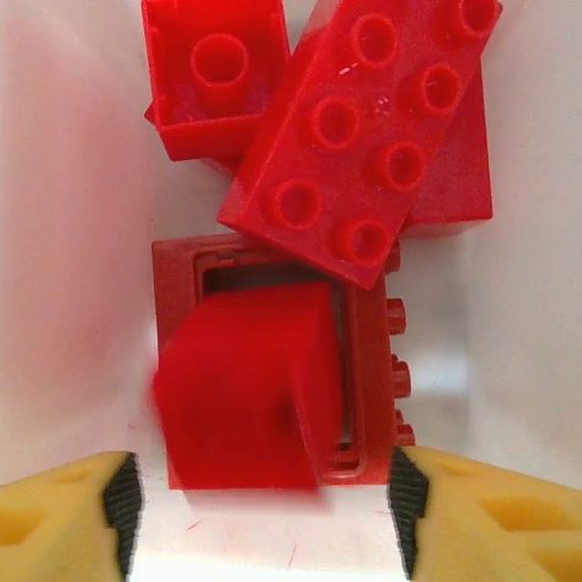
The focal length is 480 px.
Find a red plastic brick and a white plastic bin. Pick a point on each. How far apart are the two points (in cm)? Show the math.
Red plastic brick: pixel (361, 108), depth ≈ 9.0 cm
White plastic bin: pixel (57, 184), depth ≈ 10.7 cm
Offset across the image ≈ 6.6 cm
Depth offset = 10.7 − 9.0 = 1.7 cm
Straight-line distance = √(offset across the image² + depth offset²) = √(6.6² + 1.7²) = 6.8 cm
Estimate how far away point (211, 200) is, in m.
0.149
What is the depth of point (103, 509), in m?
0.080
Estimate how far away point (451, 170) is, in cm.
10.9
